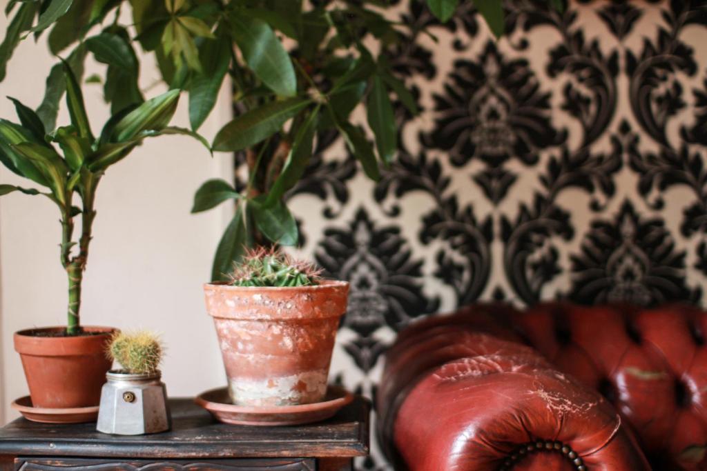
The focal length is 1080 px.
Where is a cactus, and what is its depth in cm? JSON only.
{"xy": [273, 269], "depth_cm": 126.2}
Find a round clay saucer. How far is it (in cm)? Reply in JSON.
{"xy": [272, 412], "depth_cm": 122.7}
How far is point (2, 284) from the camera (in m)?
1.648
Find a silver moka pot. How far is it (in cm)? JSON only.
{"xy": [134, 404], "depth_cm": 120.5}
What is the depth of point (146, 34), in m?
1.259
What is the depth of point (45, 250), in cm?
165.0
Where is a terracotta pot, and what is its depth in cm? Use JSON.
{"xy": [277, 339], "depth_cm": 123.5}
